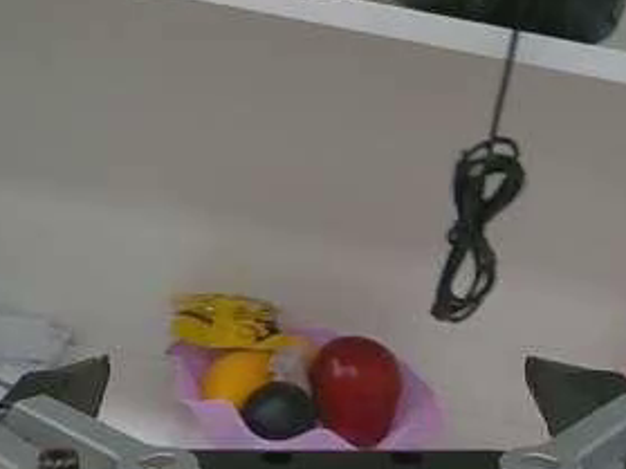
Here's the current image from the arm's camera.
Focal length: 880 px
Q1. The spot at (x=330, y=178) is how far from the camera, in cm?
A1. 77.5 cm.

Q2. the spot at (x=449, y=214) vs the spot at (x=223, y=407), which is further away
A2. The spot at (x=449, y=214).

Q3. What depth does the camera see the spot at (x=86, y=310) at, in cm?
A3. 79.8 cm.

Q4. Depth estimate for the spot at (x=198, y=99), please. (in cm)
A4. 75.3 cm.

